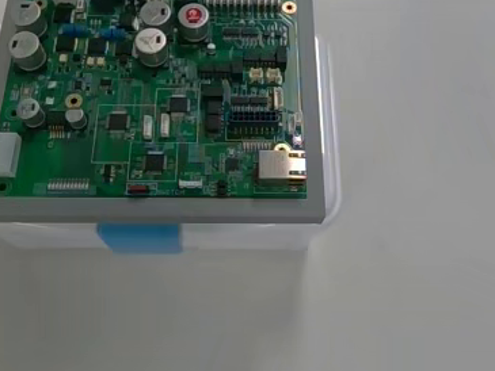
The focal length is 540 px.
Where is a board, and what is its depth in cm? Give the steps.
Pixel: (209, 117)
Opposite edges: (6, 89), (300, 90)
Apparent size = √((300 - 6)² + (90 - 89)²) = 294 px
Physical size ≈ 16.9 cm
Depth = focal length × physical size / apparent size = 540 × 16.9 / 294 = 31.0 cm
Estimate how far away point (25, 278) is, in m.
0.406
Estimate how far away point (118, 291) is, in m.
0.404
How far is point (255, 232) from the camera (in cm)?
36.8
